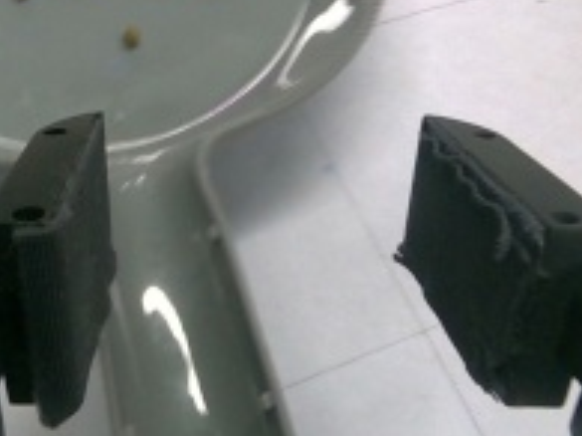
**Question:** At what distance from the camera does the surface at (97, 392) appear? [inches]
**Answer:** 5.6 in.

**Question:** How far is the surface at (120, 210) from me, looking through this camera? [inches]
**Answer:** 6.3 in.

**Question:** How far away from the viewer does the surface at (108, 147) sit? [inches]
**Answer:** 6.8 in.

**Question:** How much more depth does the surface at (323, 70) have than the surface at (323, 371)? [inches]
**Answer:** 1.5 in.

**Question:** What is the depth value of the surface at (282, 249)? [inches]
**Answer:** 6.5 in.

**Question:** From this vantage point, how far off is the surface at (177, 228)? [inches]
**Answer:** 6.3 in.

